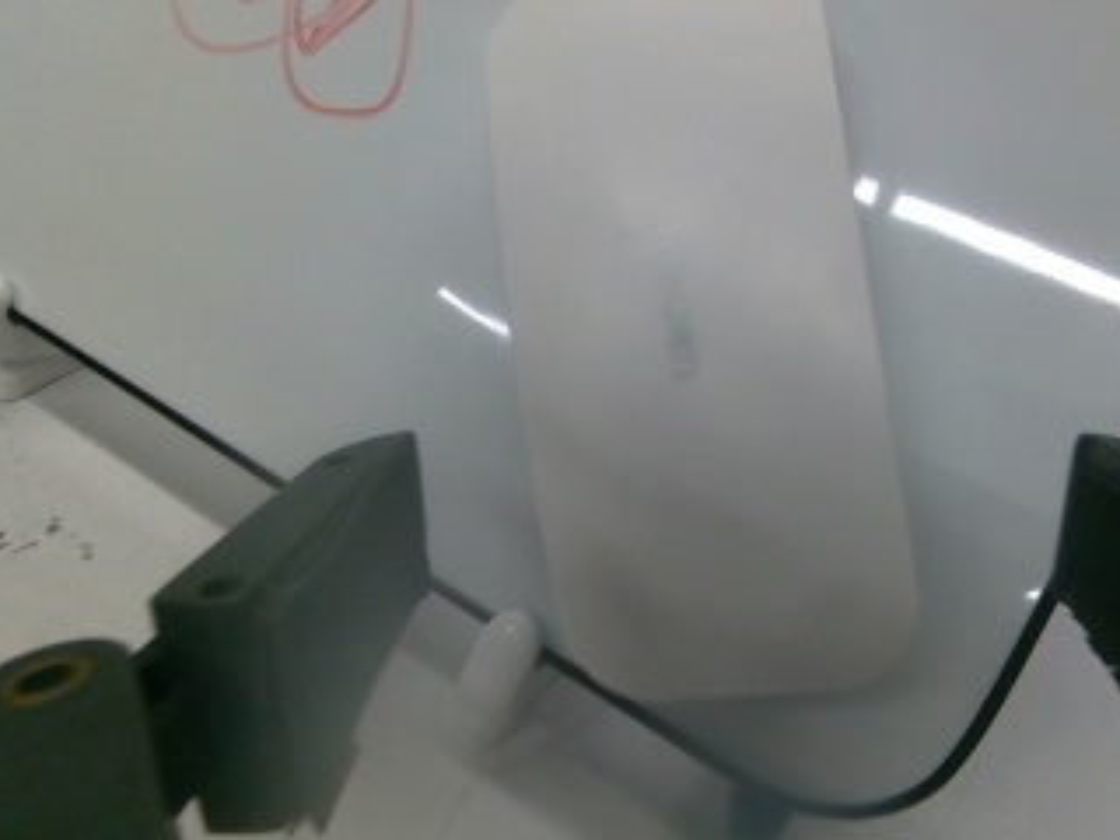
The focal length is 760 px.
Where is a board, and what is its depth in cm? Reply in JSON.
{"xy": [1048, 138], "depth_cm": 13.5}
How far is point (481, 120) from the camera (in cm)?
16.2
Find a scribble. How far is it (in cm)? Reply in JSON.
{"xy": [309, 43], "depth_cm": 17.5}
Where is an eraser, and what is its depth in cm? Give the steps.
Pixel: (701, 351)
Edges: (517, 371), (873, 314)
Span in pixels = √((873 - 517)² + (371 - 314)²) = 361 px
Real span ≈ 7.0 cm
Depth = focal length · real span / span in pixels = 760 · 7.0 / 361 = 14.7 cm
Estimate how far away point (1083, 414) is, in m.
0.132
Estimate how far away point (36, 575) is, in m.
0.177
